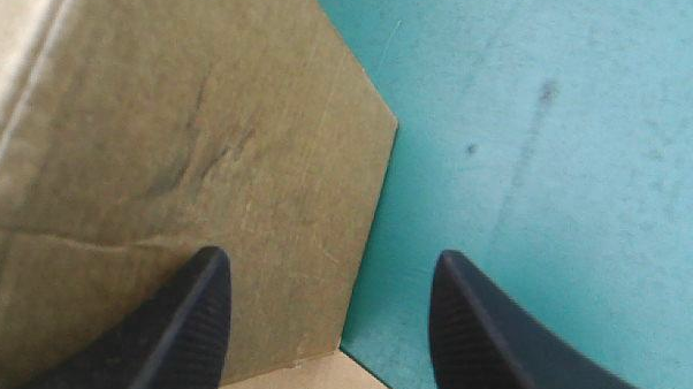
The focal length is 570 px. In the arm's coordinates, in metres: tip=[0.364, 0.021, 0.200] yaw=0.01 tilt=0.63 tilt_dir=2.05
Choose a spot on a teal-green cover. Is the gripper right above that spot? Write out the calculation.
Teal-green cover: at (555, 63)
Where the gripper would land: (418, 273)
Offset right in the picture ≈ 0.058 m
Offset up in the picture ≈ 0.086 m
Picture right, in the arm's axes = (cos(yaw), sin(yaw)) = (cos(0.01), sin(0.01)) = (1.000, 0.010)
Picture up, in the arm's axes = (-sin(yaw), cos(yaw)) = (-0.010, 1.000)
Move = offset right × picture right + offset up × picture up = 0.058 × (1.000, 0.010) + 0.086 × (-0.010, 1.000) = (0.057, 0.087) m
Goal = tip + move = (0.364, 0.021) + (0.057, 0.087) = (0.421, 0.108) m
Distance to move = √(0.057² + 0.087²) = 0.104 m
Lined up (within 0.02 m)? 0.104 ≥ 0.02, so no
